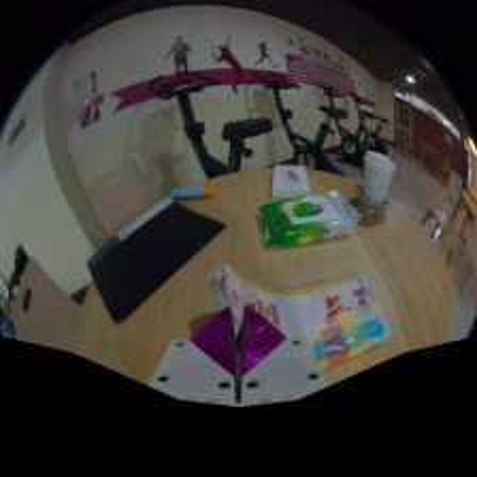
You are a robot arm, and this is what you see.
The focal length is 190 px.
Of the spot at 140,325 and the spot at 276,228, the spot at 140,325 is lower.
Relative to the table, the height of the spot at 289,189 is 1.0in.
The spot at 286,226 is 1.2in above the table.
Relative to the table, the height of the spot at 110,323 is 0.0in.
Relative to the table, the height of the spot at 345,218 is 1.5in.
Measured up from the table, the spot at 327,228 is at 1.2in.
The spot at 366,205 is 1.3in above the table.
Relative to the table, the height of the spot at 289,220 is 1.4in.
